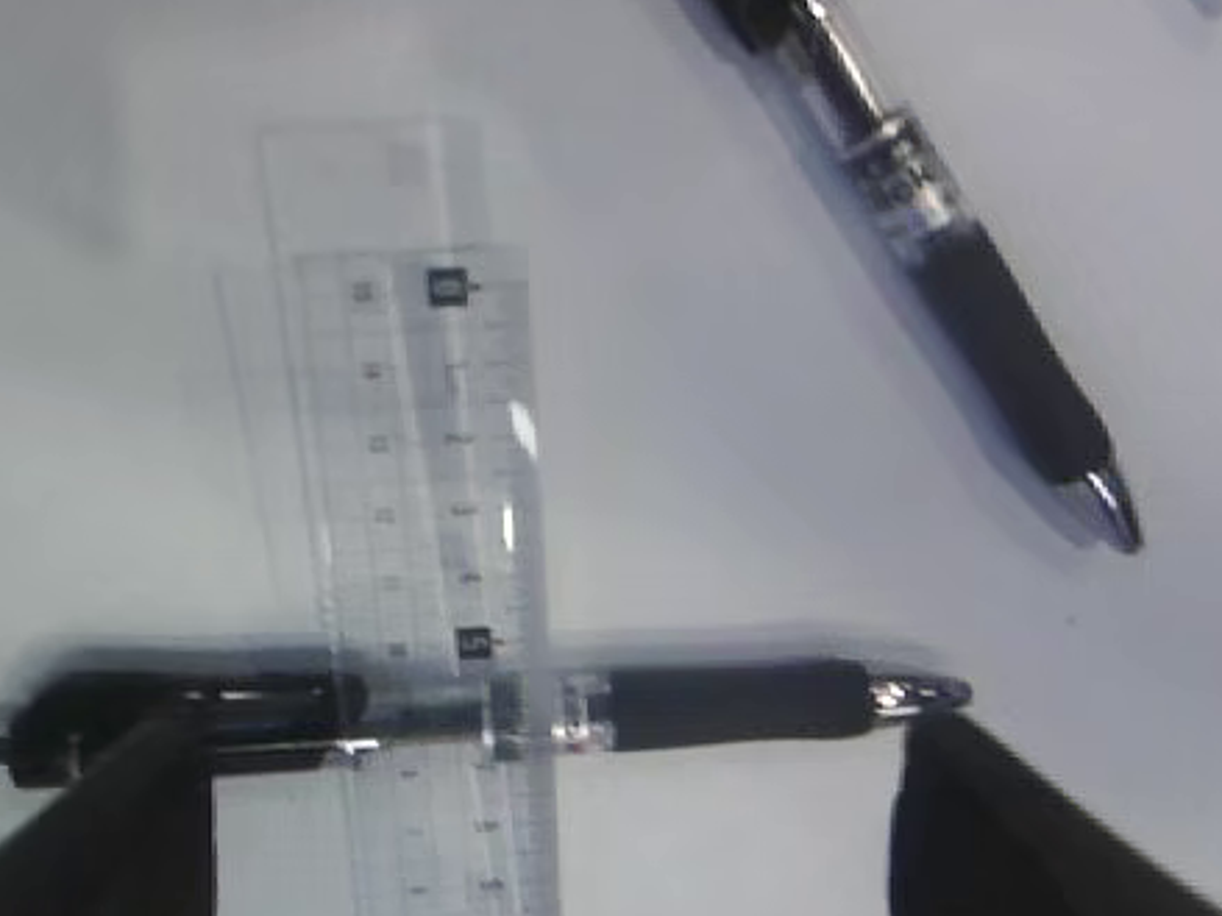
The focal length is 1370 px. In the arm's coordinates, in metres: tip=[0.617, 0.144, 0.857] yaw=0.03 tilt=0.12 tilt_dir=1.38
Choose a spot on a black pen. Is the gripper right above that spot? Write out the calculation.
Black pen: at (265, 722)
Where the gripper would land: (535, 531)
Offset right in the image ≈ -0.039 m
Offset up in the image ≈ -0.025 m
Image right, in the arm's axes = (cos(yaw), sin(yaw)) = (cos(0.03), sin(0.03)) = (1.000, 0.030)
Image up, in the arm's axes = (-sin(yaw), cos(yaw)) = (-0.030, 1.000)
Move = offset right × image right + offset up × image up = -0.039 × (1.000, 0.030) + (-0.025) × (-0.030, 1.000) = (-0.038, -0.026) m
Goal = tip + move = (0.617, 0.144) + (-0.038, -0.026) = (0.579, 0.118) m
Distance to move = √((-0.038)² + (-0.026)²) = 0.046 m
Lined up (within 0.02 m)? 0.046 ≥ 0.02, so no
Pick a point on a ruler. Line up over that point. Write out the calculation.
Ruler: at (407, 343)
Where the gripper would land: (535, 531)
Offset right in the image ≈ -0.018 m
Offset up in the image ≈ 0.028 m
Image right, in the arm's axes = (cos(yaw), sin(yaw)) = (cos(0.03), sin(0.03)) = (1.000, 0.030)
Image up, in the arm's axes = (-sin(yaw), cos(yaw)) = (-0.030, 1.000)
Move = offset right × image right + offset up × image up = -0.018 × (1.000, 0.030) + 0.028 × (-0.030, 1.000) = (-0.019, 0.027) m
Goal = tip + move = (0.617, 0.144) + (-0.019, 0.027) = (0.598, 0.171) m
Distance to move = √((-0.019)² + 0.027²) = 0.033 m
Lined up to begin with (within 0.02 m)? 0.033 ≥ 0.02, so no
